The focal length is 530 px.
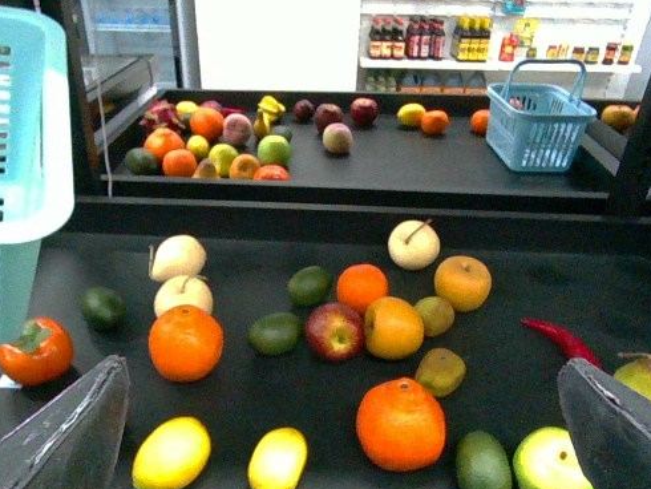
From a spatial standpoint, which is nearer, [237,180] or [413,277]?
[413,277]

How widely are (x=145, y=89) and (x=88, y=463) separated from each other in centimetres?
187.1

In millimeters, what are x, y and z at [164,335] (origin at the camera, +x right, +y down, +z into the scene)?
(-202, 114, 648)

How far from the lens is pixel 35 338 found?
62.3cm

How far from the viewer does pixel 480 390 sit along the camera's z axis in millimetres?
687

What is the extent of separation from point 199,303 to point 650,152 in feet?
2.769

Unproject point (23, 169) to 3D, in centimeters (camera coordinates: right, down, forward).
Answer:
(-31.7, -7.9, 53.8)

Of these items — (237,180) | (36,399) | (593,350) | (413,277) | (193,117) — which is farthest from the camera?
(193,117)

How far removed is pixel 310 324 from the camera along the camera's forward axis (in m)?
0.714

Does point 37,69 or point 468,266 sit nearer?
point 37,69

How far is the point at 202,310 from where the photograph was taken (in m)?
0.686

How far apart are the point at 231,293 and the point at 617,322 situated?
0.597 metres

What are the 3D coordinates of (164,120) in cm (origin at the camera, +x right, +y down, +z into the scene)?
(-45.5, -35.0, 147.6)

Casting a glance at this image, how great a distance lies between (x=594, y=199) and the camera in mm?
1085

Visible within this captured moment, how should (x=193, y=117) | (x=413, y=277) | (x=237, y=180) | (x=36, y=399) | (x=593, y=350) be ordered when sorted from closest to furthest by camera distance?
1. (x=36, y=399)
2. (x=593, y=350)
3. (x=413, y=277)
4. (x=237, y=180)
5. (x=193, y=117)

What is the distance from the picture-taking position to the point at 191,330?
649 millimetres

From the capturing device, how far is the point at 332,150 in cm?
143.4

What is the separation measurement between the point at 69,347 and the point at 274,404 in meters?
0.275

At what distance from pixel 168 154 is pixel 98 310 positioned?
0.609 meters

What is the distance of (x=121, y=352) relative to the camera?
716 mm

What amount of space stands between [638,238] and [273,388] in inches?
29.12

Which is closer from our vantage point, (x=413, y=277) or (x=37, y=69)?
(x=37, y=69)

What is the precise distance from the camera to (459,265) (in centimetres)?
84.3
